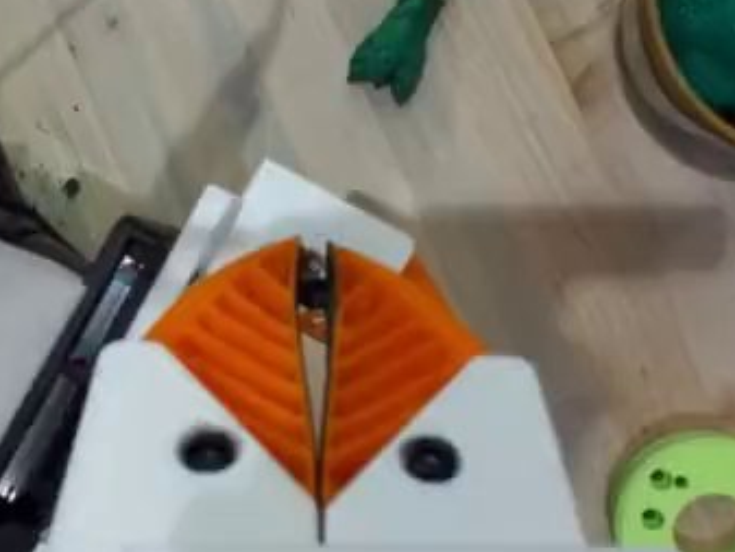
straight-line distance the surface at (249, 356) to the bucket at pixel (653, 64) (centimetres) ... 24
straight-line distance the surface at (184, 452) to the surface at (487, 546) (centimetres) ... 4
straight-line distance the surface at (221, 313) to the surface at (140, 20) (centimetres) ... 32
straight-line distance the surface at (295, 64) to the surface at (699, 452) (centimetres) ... 27
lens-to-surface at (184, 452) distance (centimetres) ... 12
